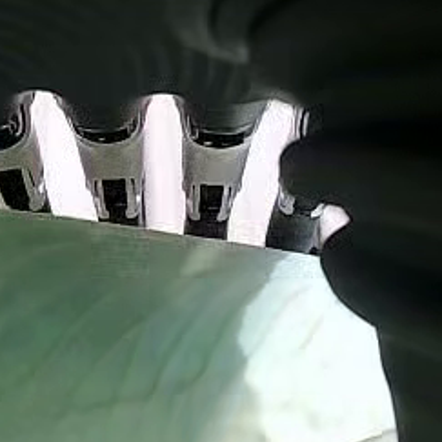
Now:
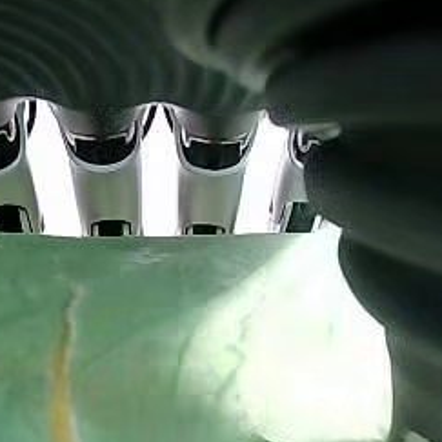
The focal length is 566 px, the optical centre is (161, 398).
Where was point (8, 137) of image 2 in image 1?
on the gripper
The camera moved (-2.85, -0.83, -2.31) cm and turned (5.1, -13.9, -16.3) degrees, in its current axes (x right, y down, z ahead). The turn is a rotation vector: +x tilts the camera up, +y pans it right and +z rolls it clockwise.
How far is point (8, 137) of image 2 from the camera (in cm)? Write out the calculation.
In image 1: it moves with the camera, so can't triangulate
Depth by eye ≈ 11.2 cm
